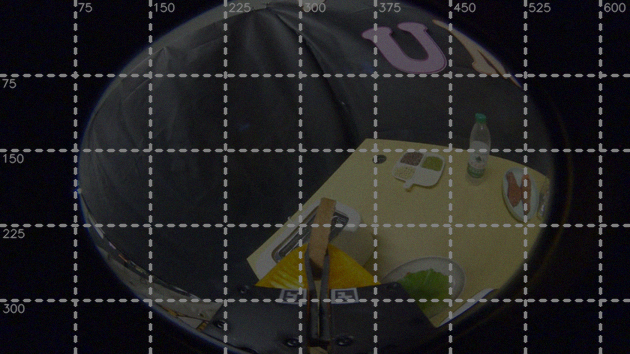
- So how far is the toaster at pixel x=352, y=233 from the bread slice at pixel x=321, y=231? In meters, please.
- Roughly 0.132 metres in a straight line.
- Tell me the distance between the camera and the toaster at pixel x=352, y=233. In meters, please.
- The toaster at pixel x=352, y=233 sits about 0.233 metres away.
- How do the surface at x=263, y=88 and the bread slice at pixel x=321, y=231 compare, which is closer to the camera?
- That's the bread slice at pixel x=321, y=231.
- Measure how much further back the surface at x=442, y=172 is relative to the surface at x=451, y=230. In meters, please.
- Roughly 0.127 metres farther from the camera.
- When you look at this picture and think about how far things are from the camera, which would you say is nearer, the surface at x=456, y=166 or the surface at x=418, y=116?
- The surface at x=456, y=166 is nearer the lens.
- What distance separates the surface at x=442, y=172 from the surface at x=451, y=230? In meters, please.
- Best guess: 0.220 metres.
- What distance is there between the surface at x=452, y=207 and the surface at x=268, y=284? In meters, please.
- Roughly 0.435 metres.
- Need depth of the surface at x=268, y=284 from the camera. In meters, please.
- The surface at x=268, y=284 sits about 0.074 metres away.
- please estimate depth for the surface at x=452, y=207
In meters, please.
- Approximately 0.304 metres.
